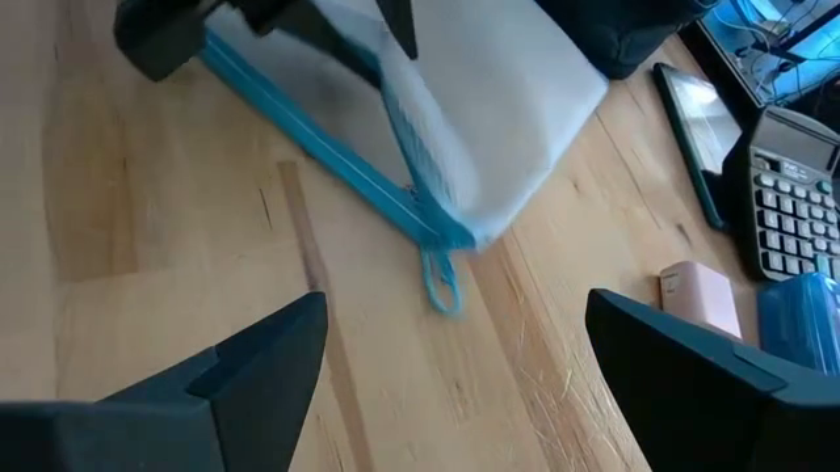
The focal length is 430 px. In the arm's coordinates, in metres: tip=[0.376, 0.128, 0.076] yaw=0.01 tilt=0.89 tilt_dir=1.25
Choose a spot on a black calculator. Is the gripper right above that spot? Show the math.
Black calculator: at (780, 163)
Where the gripper would land: (366, 368)
Gap right in the picture ~ 0.342 m
Gap up in the picture ~ 0.185 m
Picture right, in the arm's axes = (cos(yaw), sin(yaw)) = (cos(0.01), sin(0.01)) = (1.000, 0.010)
Picture up, in the arm's axes = (-sin(yaw), cos(yaw)) = (-0.010, 1.000)
Move = gap right * picture right + gap up * picture up = 0.342 * (1.000, 0.010) + 0.185 * (-0.010, 1.000) = (0.340, 0.188) m
Goal = tip + move = (0.376, 0.128) + (0.340, 0.188) = (0.716, 0.316) m
Distance to move = sqrt(0.340**2 + 0.188**2) = 0.389 m
Lined up (within 0.02 m)? 0.389 >= 0.02, so no
